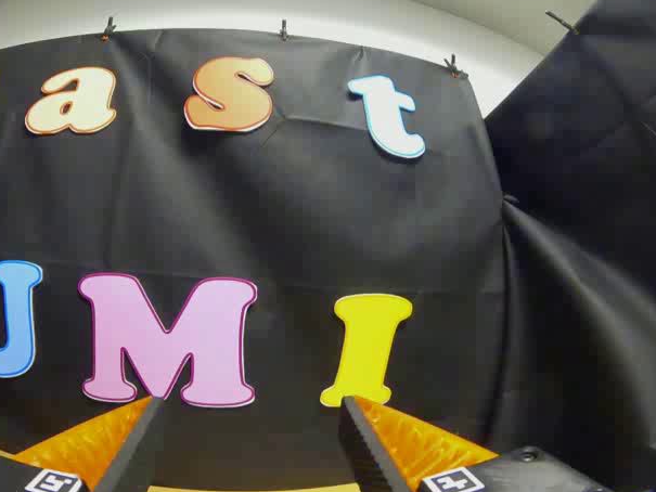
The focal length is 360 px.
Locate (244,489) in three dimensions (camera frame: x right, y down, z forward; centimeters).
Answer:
(-15.4, 65.4, 61.5)

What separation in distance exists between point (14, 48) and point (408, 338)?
1.303 meters

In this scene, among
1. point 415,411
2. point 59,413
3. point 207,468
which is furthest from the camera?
point 415,411

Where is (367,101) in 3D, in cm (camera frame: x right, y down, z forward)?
(11.5, -41.2, 81.7)

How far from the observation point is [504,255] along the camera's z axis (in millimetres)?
864

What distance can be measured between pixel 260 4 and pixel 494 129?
3.119 ft

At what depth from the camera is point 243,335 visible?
2.067 ft

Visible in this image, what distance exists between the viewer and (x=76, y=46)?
581mm

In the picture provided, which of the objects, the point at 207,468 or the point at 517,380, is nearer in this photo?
the point at 207,468

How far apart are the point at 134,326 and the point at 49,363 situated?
0.225 m

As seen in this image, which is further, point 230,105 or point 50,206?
point 230,105

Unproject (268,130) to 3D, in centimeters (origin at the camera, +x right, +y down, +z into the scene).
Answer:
(-12.0, -28.3, 70.4)

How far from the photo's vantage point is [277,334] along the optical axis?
65.1 centimetres

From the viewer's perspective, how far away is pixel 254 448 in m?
0.615

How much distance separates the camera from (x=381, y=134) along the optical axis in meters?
0.801

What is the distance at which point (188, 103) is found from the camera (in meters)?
0.665

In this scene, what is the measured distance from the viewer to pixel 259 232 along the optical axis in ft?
2.189

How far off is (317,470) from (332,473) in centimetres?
4.1

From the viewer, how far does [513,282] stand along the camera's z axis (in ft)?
2.753

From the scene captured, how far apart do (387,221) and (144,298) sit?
0.531 metres

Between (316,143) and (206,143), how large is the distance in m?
0.236

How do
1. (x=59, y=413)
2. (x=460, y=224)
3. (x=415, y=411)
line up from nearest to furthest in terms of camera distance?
(x=59, y=413) < (x=415, y=411) < (x=460, y=224)
